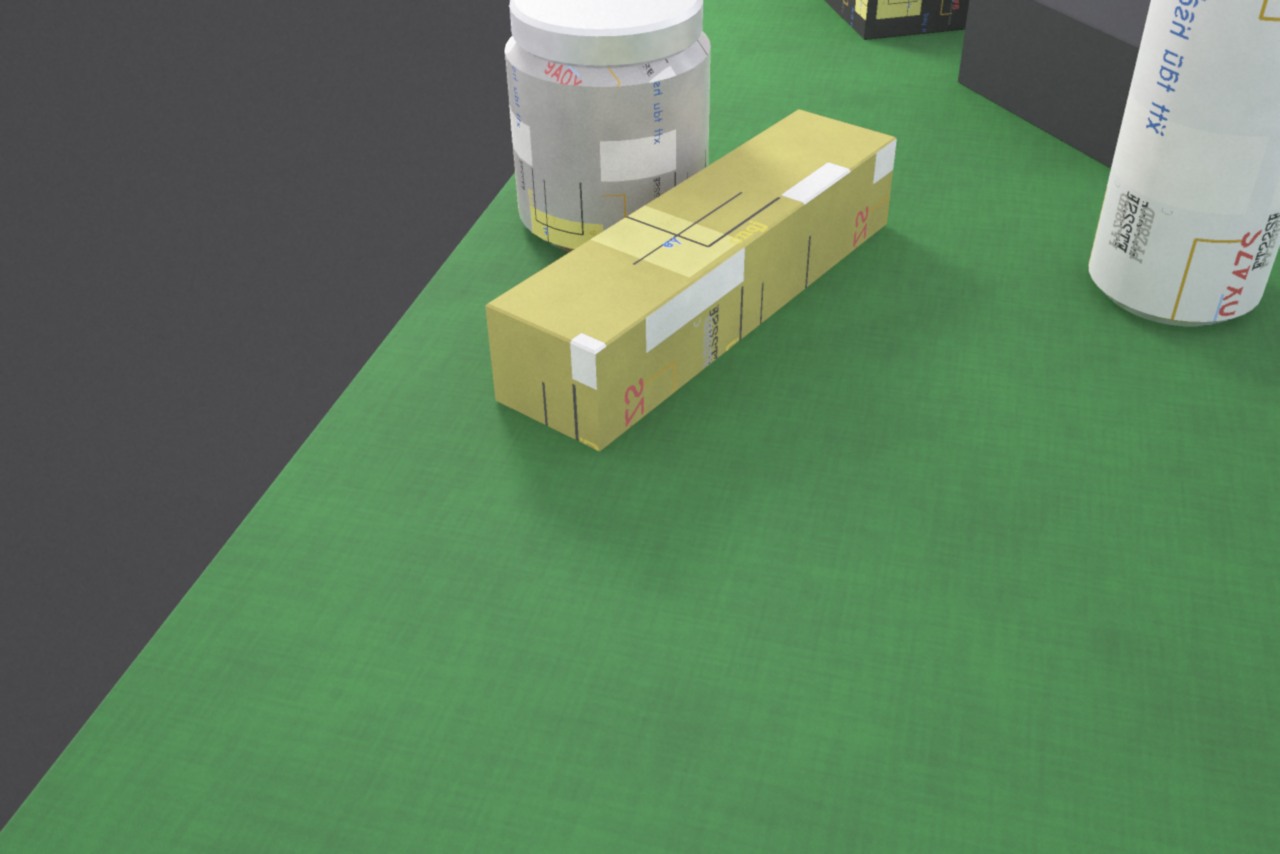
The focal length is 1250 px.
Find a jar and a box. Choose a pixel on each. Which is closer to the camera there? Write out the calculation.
Jar: at (604, 109), depth: about 46.9 cm
Box: at (686, 276), depth: about 42.4 cm
Compare the depths: 42.4 < 46.9
Answer: box
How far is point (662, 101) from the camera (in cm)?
47.3
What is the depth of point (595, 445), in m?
0.414
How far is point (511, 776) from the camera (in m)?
0.314
